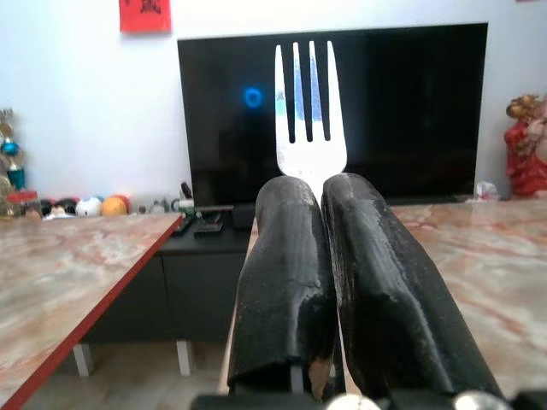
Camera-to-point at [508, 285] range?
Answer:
Estimated at 46.5 cm.
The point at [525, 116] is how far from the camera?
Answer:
127.4 cm.
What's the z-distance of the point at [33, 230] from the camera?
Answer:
85.3 cm from the camera.
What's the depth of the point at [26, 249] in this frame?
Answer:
Around 70.6 cm.
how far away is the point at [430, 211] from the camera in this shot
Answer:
83.5 cm or so.
